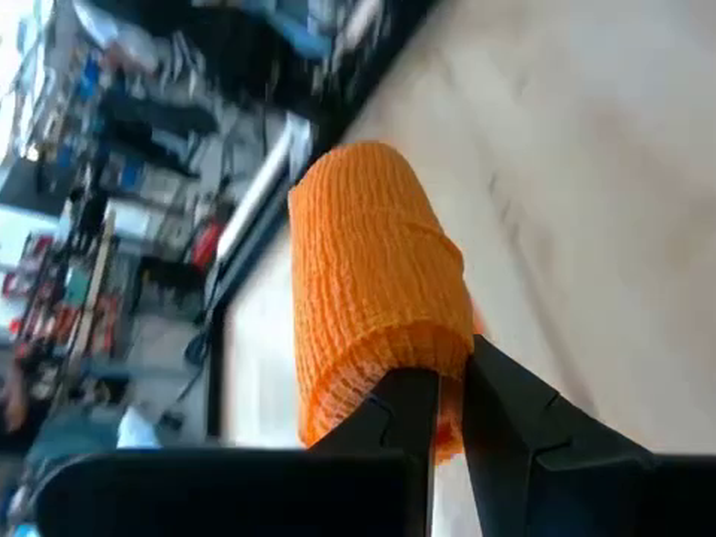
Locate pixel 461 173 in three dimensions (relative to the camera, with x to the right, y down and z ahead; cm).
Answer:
(7.7, -7.0, 35.3)

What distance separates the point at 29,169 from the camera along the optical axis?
3547mm

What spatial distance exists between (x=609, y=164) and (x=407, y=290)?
20.2 centimetres

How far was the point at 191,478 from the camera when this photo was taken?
0.117ft

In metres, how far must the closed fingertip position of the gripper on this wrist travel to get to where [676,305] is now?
0.151

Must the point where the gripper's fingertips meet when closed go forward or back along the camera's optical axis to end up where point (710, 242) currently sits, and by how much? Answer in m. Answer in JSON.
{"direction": "forward", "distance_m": 0.085}

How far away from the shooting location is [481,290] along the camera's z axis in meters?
0.305

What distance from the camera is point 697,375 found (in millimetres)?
185

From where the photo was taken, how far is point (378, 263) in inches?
4.21

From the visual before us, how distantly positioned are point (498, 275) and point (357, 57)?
0.333 meters

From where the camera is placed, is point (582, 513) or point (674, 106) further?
point (674, 106)

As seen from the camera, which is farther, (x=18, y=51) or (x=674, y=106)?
(x=18, y=51)

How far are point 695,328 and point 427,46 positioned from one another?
1.172 ft

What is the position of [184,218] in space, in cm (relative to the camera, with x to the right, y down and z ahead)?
(-132.2, -38.3, 385.8)

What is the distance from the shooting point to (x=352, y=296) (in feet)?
0.333

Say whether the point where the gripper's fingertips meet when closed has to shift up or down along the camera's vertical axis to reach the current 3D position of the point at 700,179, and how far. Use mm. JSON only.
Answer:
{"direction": "up", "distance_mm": 60}

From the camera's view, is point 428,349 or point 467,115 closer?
point 428,349

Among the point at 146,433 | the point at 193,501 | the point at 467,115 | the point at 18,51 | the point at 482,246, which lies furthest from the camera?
the point at 18,51

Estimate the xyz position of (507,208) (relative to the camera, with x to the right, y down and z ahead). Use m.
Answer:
(0.097, -0.039, 0.304)

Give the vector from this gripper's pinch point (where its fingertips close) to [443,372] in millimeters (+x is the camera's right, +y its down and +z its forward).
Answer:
(-6, -2, -23)

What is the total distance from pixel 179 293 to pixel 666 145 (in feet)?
12.825

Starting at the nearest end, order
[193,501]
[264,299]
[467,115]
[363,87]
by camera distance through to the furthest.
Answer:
1. [193,501]
2. [467,115]
3. [363,87]
4. [264,299]

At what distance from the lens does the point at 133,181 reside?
3.716 metres

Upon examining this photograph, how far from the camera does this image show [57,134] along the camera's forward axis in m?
3.580

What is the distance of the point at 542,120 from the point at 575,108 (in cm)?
2.4

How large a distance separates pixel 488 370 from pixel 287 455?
0.053m

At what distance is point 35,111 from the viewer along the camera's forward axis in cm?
353.3
